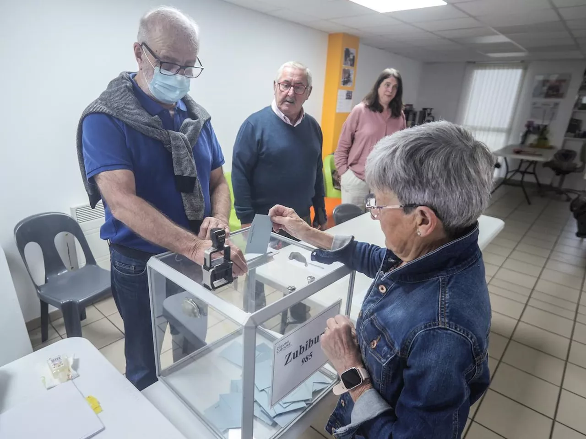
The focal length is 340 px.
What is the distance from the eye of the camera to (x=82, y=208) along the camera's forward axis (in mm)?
2646

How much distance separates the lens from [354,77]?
529 centimetres

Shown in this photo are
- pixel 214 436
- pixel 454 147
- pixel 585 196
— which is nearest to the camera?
pixel 454 147

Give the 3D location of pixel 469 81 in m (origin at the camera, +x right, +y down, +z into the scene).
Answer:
(4.07, -3.18, 7.79)

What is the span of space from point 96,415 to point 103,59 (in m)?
2.64

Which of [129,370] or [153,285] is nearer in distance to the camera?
[153,285]

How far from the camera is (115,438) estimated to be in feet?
2.56

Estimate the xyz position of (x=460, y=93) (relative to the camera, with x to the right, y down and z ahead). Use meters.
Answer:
(3.93, -2.94, 7.90)

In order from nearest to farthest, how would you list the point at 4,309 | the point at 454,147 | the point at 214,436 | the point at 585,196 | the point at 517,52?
the point at 454,147 → the point at 214,436 → the point at 4,309 → the point at 585,196 → the point at 517,52

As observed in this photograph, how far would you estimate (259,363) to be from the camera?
2.87 ft

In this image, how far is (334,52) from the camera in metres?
4.91

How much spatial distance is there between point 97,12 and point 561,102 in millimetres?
8325

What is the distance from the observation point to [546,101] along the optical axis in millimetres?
7090

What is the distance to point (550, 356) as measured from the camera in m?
2.57

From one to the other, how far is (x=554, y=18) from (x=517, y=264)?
106 inches

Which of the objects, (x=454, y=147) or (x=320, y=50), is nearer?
(x=454, y=147)

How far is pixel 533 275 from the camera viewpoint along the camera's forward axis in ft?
12.4

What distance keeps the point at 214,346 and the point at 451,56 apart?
7623mm

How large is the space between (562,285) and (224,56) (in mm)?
4320

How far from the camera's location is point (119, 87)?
1.17m

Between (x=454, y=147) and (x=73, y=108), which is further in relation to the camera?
(x=73, y=108)

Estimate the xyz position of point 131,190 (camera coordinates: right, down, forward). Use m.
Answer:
(-0.53, -0.09, 1.11)

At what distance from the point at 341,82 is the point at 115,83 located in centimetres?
434
